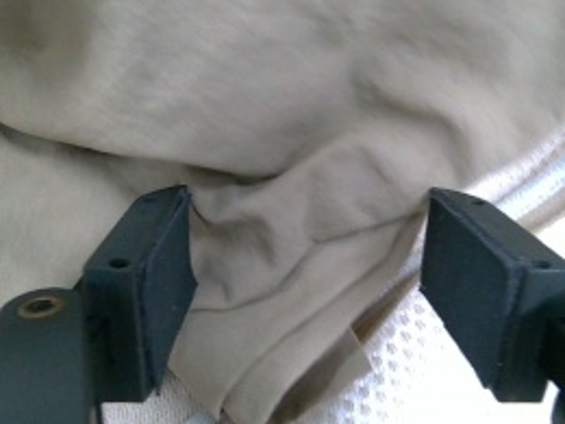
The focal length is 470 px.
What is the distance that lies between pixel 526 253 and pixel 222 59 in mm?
61

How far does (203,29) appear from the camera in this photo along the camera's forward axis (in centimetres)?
8.4

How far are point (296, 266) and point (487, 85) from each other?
0.055 meters

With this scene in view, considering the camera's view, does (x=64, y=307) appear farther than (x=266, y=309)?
No

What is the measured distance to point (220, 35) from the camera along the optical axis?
8.5 centimetres

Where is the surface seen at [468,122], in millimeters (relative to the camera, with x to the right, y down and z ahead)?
(39, -19, 100)

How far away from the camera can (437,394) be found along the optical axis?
11.4cm

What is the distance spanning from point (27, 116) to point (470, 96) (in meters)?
0.090

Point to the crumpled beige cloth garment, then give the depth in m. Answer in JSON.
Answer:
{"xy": [177, 103], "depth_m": 0.088}

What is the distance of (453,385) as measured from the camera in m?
0.115

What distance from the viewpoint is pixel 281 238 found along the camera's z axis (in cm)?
9.6

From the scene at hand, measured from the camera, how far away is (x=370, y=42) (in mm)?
93

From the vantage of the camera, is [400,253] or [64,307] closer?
[64,307]

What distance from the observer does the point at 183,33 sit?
0.084 m

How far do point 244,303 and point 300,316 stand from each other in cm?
1.2

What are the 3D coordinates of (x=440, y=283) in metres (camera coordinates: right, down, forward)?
(0.031, 0.014, 0.092)

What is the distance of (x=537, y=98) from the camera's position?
0.105 meters
